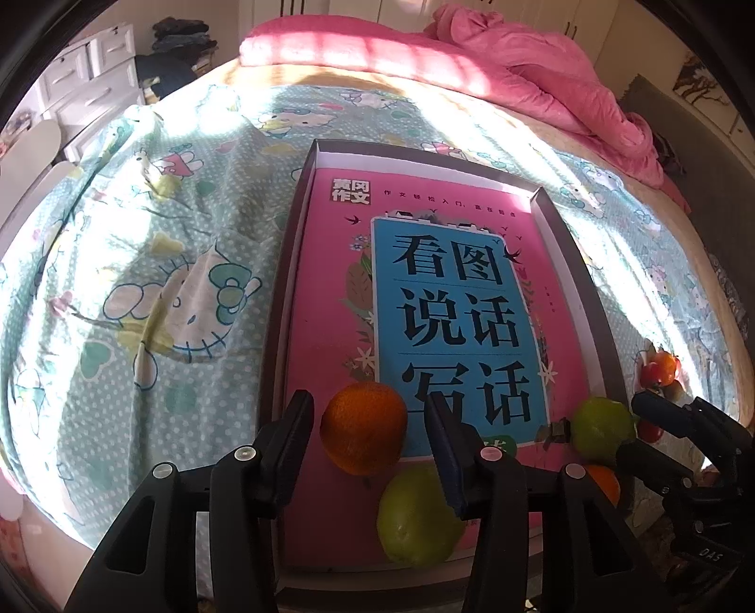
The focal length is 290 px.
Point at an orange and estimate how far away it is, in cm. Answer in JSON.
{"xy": [364, 434], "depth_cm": 10.7}
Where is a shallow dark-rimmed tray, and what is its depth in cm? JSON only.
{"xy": [279, 330], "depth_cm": 14.1}
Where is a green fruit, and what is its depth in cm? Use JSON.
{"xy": [418, 517], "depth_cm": 9.2}
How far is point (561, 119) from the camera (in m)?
0.500
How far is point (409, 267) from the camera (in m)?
0.190
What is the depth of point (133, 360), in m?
0.127
